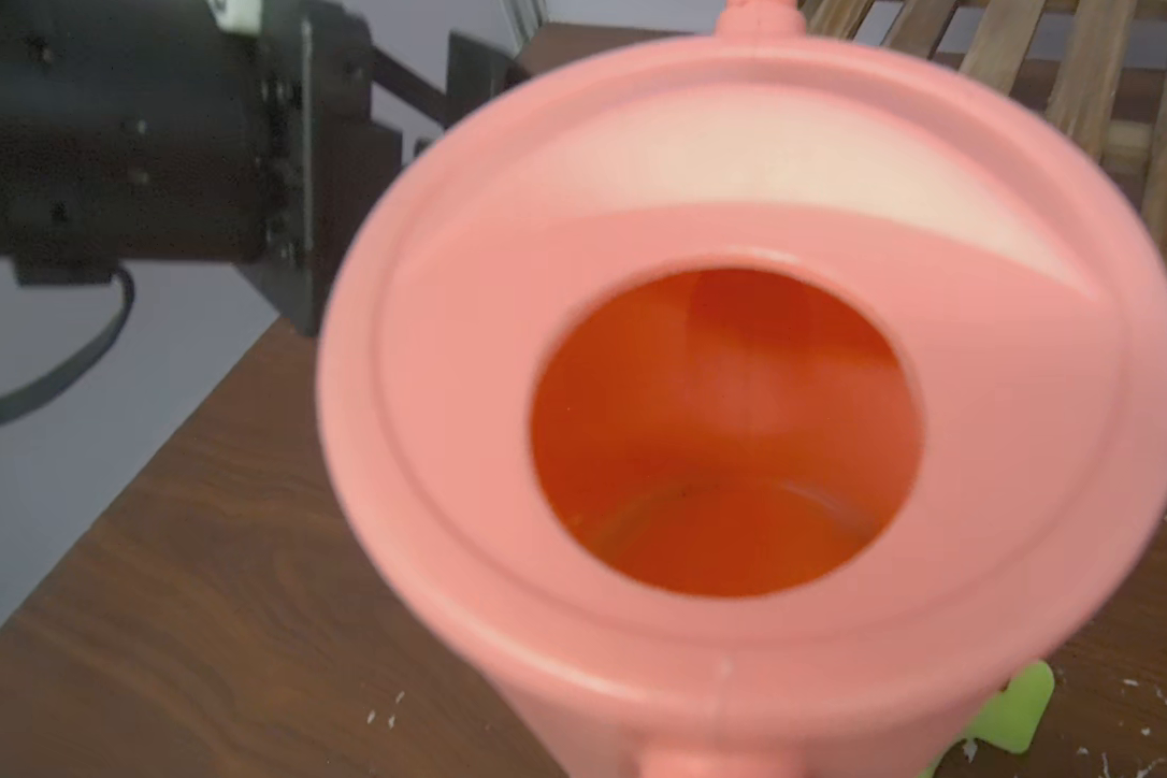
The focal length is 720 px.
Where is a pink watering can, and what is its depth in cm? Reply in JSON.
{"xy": [676, 285], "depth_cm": 9.0}
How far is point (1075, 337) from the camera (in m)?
0.076
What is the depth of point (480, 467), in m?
0.069
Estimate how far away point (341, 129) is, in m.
0.160
